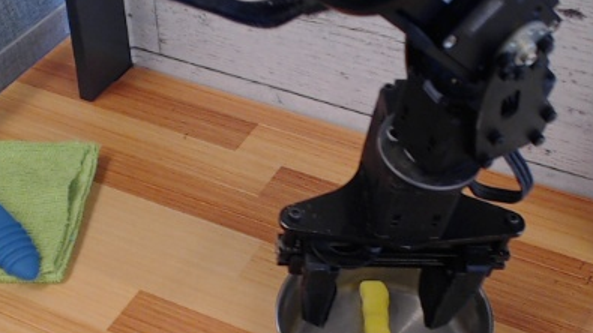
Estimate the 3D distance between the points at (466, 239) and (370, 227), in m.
0.040
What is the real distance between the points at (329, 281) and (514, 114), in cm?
11.2
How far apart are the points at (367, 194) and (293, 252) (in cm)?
3.9
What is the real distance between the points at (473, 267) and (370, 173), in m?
0.060
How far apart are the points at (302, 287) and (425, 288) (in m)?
0.074
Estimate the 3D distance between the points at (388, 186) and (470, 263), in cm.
6.2
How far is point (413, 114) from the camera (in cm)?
32.1
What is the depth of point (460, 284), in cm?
39.1
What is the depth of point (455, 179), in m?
0.328
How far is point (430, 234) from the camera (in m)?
0.365
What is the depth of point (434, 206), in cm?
35.0
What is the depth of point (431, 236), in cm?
36.6
